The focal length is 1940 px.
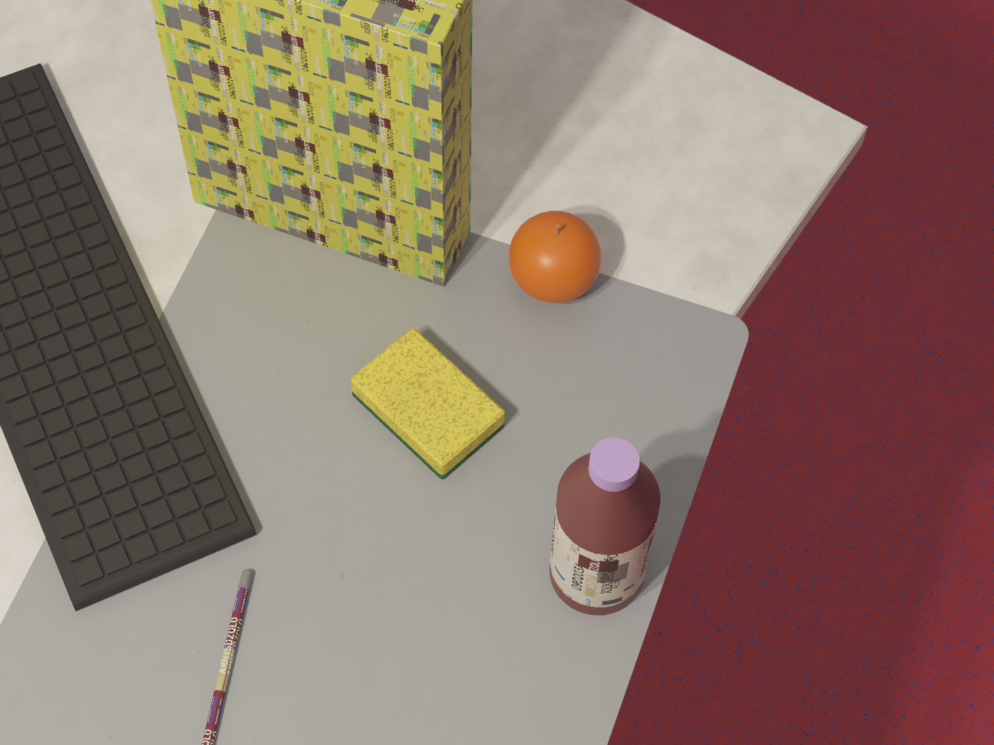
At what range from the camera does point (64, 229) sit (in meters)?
1.42

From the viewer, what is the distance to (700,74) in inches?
59.82

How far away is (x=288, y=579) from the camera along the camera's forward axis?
1.31 m

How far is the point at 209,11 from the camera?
1232mm

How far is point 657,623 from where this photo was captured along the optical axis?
2.21 meters

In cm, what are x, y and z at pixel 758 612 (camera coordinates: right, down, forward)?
(29.9, 27.4, 221.8)

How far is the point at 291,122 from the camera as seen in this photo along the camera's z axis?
4.292ft

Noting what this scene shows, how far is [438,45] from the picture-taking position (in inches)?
46.22

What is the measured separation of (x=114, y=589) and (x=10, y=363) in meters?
0.19

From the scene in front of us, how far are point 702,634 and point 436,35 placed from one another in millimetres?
1174

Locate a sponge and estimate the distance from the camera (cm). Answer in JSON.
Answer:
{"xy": [427, 403], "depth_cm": 134.8}

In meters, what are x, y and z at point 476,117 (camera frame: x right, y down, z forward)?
(-0.016, -0.197, 1.496)

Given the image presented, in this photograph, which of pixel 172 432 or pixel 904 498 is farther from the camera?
pixel 904 498

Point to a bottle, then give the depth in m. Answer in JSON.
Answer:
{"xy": [603, 528], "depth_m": 1.190}

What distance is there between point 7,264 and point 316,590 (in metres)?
0.34

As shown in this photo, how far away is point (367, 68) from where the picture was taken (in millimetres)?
1222

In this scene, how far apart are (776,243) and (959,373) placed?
99.7 cm

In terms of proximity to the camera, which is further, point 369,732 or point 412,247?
point 412,247

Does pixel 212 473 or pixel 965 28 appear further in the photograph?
pixel 965 28
